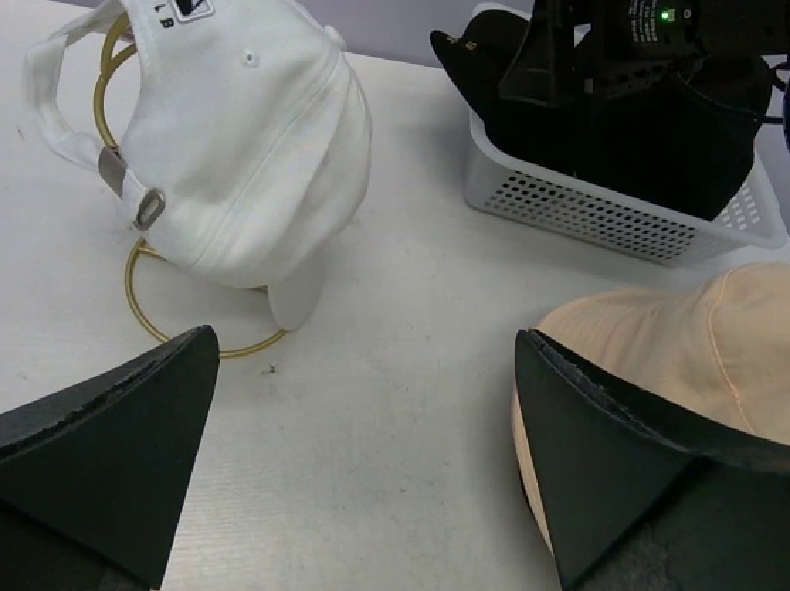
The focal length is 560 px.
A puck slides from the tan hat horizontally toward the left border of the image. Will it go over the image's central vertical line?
Yes
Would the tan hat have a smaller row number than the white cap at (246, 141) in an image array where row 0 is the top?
No
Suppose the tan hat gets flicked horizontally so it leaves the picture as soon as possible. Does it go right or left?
Right
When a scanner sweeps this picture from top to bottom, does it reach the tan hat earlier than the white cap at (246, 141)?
No
